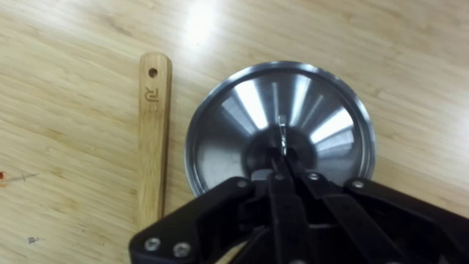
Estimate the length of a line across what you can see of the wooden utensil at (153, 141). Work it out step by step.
True span ≈ 2.3 cm
Edge pixels: (138, 141), (166, 141)
Apparent span = 166 − 138 = 28 px
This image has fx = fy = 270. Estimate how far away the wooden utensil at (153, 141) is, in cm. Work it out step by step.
Distance = focal length × true span ÷ apparent span = 270 × 2.3 ÷ 28 = 22.2 cm
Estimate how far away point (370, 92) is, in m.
0.222
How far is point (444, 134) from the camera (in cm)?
22.2
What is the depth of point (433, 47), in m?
0.216
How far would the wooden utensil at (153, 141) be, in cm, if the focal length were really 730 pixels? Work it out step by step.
Distance = focal length × true span ÷ apparent span = 730 × 2.3 ÷ 28 = 60.0 cm
